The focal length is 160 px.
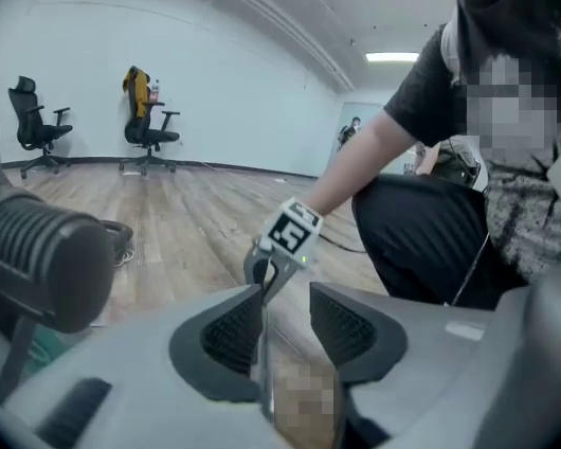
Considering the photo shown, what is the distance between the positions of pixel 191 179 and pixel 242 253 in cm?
139.0

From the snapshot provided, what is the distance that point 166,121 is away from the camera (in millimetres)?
1632

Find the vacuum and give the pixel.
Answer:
[35,252]

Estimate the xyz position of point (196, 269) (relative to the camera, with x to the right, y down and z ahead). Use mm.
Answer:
(-300, 166, 535)

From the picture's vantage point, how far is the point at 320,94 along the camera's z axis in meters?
3.048

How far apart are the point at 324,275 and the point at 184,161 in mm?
2546

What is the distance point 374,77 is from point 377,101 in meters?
0.651

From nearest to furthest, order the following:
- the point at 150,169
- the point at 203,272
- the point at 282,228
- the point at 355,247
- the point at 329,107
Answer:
the point at 282,228 < the point at 203,272 < the point at 355,247 < the point at 150,169 < the point at 329,107

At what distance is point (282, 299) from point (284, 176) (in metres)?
2.935

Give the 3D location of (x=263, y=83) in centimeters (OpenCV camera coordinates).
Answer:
(-32.4, -252.3, 224.1)

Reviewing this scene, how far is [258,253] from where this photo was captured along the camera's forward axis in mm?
287

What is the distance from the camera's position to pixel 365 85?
278.4 cm

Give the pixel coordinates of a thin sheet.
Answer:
(264, 354)

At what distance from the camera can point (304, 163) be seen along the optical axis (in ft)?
12.104

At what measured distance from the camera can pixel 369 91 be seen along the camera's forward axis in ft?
9.103

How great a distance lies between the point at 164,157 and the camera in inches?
77.41

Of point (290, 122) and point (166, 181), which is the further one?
point (290, 122)

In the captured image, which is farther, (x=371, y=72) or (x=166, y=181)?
(x=371, y=72)

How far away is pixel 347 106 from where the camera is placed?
3.275 metres
